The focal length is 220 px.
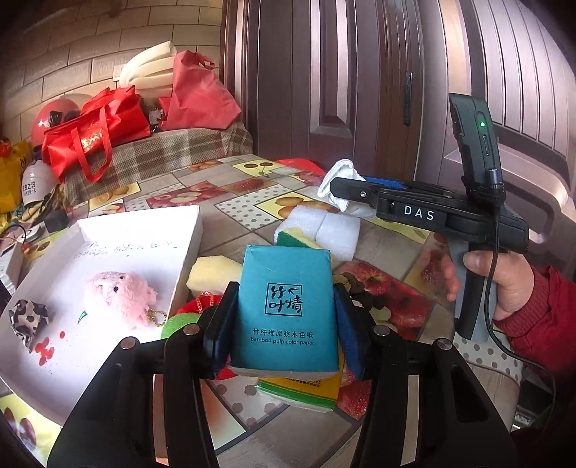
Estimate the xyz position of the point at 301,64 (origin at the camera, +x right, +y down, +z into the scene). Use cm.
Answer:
(7.1, -72.0, 72.6)

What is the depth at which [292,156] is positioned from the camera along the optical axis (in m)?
0.963

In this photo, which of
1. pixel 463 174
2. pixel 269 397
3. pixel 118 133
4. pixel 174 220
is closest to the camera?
pixel 269 397

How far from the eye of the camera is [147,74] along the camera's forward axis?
0.517 m

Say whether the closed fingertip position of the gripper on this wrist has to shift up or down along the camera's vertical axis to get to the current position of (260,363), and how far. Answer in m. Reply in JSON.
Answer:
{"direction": "down", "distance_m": 0.018}

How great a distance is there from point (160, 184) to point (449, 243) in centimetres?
60.3

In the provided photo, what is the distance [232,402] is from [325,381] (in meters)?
0.068

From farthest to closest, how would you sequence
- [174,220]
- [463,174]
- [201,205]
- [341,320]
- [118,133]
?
[118,133] > [463,174] > [201,205] > [174,220] > [341,320]

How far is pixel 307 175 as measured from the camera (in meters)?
0.538

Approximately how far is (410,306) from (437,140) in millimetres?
530

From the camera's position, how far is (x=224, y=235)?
1.019 ft

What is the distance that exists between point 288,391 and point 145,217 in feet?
0.984

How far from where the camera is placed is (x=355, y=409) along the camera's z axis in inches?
4.55

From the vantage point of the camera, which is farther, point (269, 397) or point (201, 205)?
point (201, 205)

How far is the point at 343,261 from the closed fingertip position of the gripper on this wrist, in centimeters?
14.9

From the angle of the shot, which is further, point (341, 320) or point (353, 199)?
point (353, 199)

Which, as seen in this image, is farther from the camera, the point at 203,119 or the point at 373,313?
the point at 203,119

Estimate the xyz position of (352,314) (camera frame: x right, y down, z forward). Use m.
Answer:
(0.029, 0.034, 0.088)

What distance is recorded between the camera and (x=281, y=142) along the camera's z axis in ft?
2.977

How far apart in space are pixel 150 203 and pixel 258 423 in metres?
0.449

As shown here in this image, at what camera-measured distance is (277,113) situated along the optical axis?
2.725 ft

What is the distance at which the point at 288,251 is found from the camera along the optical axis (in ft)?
0.405

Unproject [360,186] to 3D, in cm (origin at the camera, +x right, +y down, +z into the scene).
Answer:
(6.3, -4.1, 17.3)

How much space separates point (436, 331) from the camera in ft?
0.538

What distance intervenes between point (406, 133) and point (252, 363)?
1.850 ft

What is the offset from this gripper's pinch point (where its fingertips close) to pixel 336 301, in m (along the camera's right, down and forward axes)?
(0.025, -0.003, -0.028)

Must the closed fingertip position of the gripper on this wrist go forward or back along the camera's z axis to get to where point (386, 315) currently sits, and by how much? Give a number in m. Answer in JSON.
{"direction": "forward", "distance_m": 0.058}
